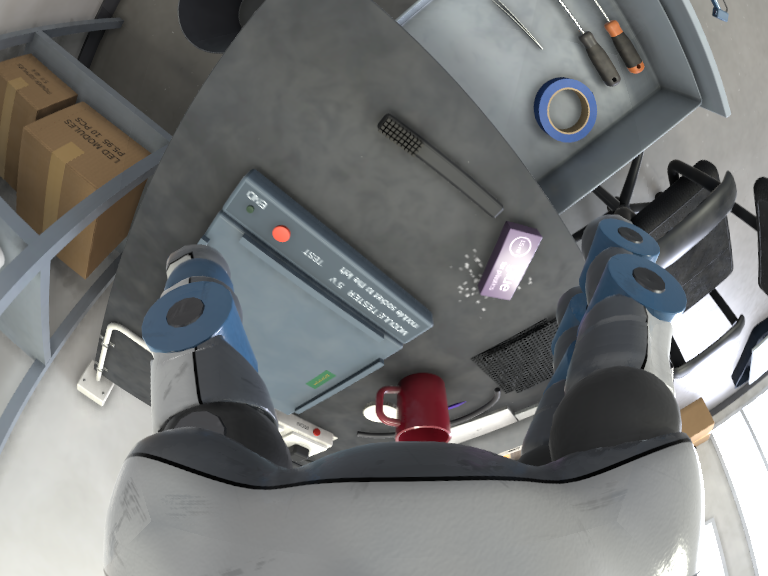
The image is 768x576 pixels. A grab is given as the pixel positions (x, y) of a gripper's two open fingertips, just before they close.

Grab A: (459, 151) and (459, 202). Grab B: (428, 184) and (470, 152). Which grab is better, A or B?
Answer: B

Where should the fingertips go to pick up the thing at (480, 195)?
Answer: [[431, 180], [459, 150]]

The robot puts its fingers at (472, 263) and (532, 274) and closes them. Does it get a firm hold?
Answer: Yes

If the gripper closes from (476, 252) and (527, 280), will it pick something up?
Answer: Yes

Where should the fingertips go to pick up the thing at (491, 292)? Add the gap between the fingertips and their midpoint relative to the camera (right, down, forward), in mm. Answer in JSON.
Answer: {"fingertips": [[472, 250], [540, 265]], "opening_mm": 87, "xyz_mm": [139, -34, 368]}

